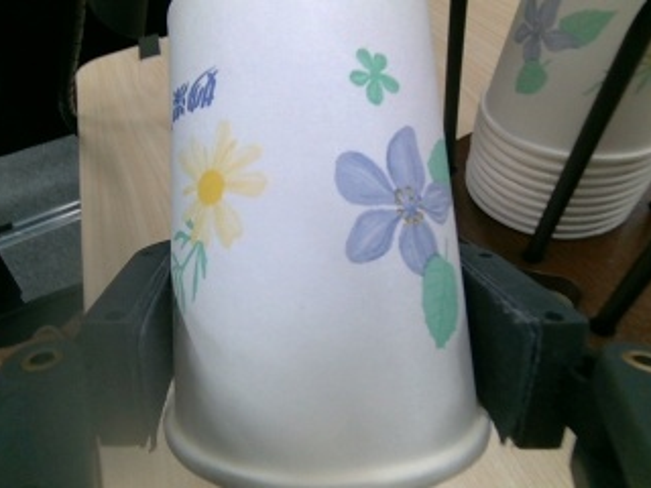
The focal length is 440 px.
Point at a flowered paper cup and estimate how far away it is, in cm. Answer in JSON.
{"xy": [324, 399], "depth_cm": 5.5}
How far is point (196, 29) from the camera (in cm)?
6.7
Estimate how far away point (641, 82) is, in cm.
14.0
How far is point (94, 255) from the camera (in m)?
0.250
